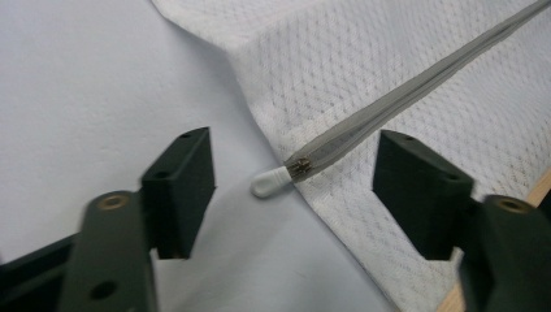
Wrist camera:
Q: Work out how far the spot at 523,150 is from the spot at 260,126.
[1] 0.023 m
[2] 0.084 m
[3] 0.160 m
[4] 0.044 m
A: 3
Q: The spot at 72,232 is how far from the camera?
[1] 0.060 m
[2] 0.115 m
A: 2
Q: What's the range from the camera to the spot at 523,150?
[1] 0.170 m
[2] 0.083 m
[3] 0.041 m
A: 1
Q: What's the distance from my viewpoint to the spot at 358,52?
[1] 0.397 m
[2] 0.084 m
[3] 0.866 m
[4] 0.182 m
A: 4
